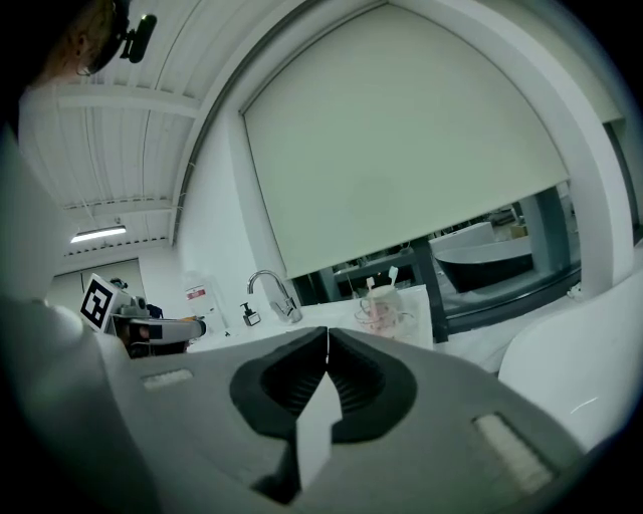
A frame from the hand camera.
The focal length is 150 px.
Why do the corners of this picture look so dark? The wide fisheye-style view fades to black around its edges.
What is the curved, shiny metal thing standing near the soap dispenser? A faucet
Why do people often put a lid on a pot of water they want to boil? The lid traps heat, so the water boils faster.
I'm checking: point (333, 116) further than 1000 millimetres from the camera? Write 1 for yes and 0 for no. 0
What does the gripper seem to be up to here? It seems to be working near a bathroom-style sink, though the exact task isn't clear.
